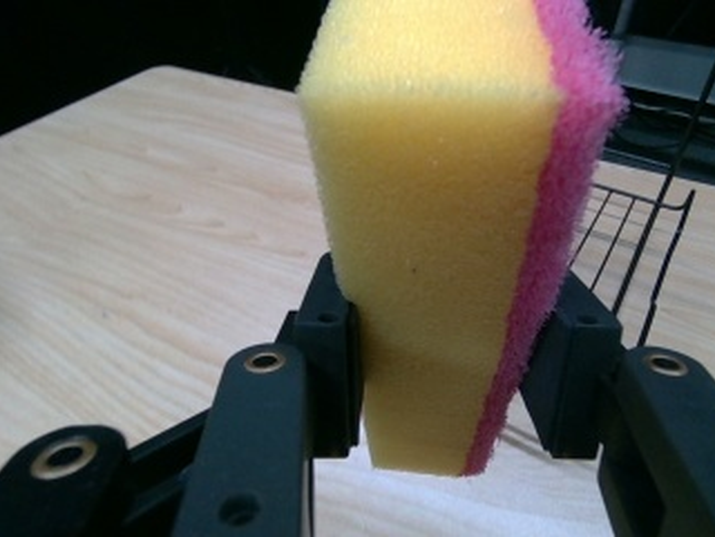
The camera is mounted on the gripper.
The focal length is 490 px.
### Taking depth into account, what's the distance between the basket at pixel (x=649, y=249) and the point at (x=345, y=90)? Use meters. Format: JSON
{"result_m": 0.372}

### Verify: the yellow-and-pink sponge at pixel (x=461, y=224) has smaller depth from the camera than the basket at pixel (x=649, y=249). Format: JSON
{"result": true}

### Depth reading at the point at (x=501, y=229)? Use meters. Format: JSON
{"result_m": 0.063}

### Can you tell how far the point at (x=72, y=39) is from the camera? Use meters. Format: JSON
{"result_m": 1.080}

